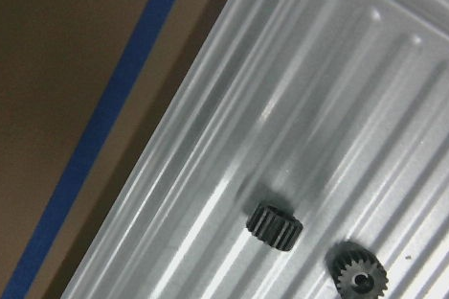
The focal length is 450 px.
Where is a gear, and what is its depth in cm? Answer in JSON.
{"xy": [360, 277], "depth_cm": 18.9}
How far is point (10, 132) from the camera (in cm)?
19.2
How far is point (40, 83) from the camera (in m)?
0.19
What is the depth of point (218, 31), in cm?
17.0
